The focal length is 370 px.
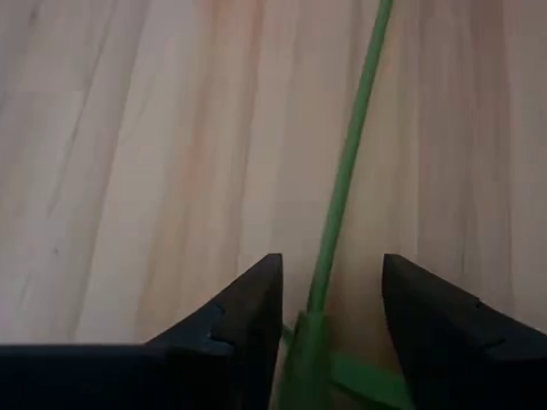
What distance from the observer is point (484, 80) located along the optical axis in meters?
0.116

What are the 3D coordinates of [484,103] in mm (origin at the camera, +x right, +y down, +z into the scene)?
(68, -33, 114)

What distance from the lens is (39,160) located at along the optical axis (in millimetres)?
165

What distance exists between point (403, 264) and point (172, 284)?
0.256 ft

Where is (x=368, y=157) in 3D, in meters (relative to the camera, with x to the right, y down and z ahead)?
(0.032, -0.016, 0.120)

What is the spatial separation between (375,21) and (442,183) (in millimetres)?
68

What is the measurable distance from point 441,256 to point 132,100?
0.440ft

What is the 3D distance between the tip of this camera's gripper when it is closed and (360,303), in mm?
12

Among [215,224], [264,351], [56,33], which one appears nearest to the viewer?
[264,351]

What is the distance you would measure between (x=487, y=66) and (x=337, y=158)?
0.058m

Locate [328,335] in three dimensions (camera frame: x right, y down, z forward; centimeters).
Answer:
(1.6, 3.8, 10.6)

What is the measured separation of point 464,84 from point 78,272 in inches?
6.01

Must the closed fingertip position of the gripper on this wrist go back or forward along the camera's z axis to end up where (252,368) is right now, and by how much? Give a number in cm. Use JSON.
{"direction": "back", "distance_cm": 4.1}

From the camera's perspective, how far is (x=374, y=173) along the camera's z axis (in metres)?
0.118

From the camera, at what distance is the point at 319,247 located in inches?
4.61

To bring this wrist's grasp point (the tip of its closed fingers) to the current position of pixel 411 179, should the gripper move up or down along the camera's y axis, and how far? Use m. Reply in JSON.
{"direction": "up", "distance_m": 0.028}

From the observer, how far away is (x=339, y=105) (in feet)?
0.424

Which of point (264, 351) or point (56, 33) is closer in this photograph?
point (264, 351)

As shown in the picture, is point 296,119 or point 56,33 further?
point 56,33

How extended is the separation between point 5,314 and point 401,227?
0.149 m

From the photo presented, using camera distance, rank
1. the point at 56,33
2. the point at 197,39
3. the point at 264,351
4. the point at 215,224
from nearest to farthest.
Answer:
the point at 264,351, the point at 215,224, the point at 197,39, the point at 56,33

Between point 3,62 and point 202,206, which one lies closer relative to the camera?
point 202,206

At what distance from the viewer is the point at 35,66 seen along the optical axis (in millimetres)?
183

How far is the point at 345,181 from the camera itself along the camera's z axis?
120mm

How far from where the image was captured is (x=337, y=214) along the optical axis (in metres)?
0.118

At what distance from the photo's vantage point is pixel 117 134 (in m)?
0.156

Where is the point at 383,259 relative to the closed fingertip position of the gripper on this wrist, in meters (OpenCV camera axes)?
(0.014, -0.004, 0.002)
